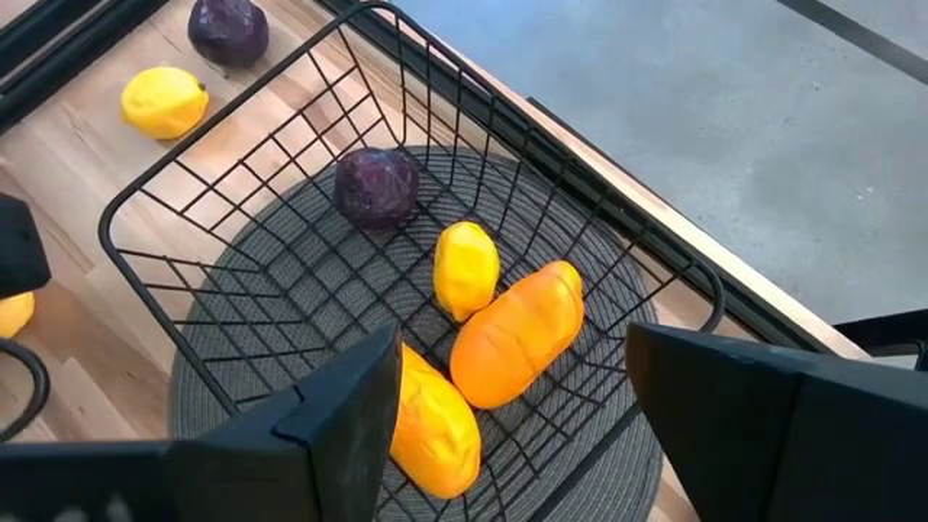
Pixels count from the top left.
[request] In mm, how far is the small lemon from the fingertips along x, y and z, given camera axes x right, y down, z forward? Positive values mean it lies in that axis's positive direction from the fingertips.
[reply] (-16, -14, 213)
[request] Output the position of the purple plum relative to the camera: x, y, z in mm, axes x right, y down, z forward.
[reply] (-70, -55, 340)
